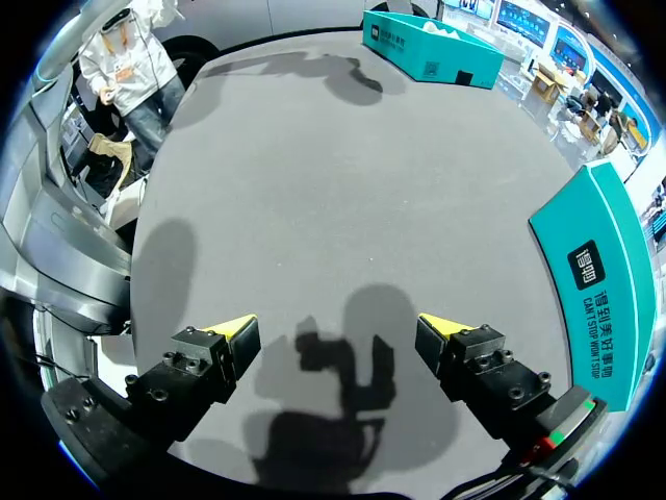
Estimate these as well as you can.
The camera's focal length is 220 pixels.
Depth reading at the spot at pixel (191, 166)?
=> 30.5 centimetres.
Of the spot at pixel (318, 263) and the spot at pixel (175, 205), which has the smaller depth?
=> The spot at pixel (318, 263).
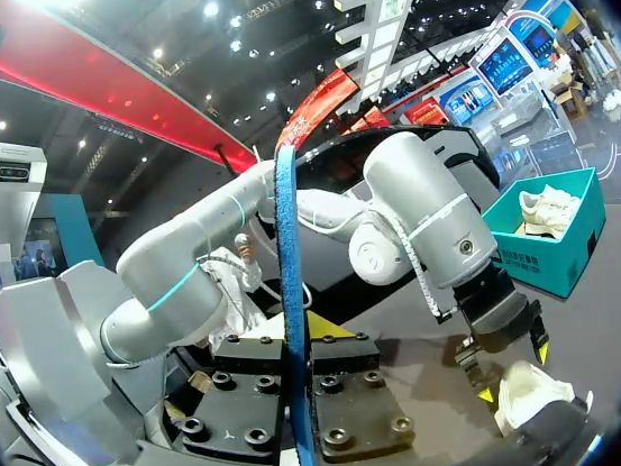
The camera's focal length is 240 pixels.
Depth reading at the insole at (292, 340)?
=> 8.6 centimetres.
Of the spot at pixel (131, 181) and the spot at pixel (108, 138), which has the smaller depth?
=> The spot at pixel (108, 138).
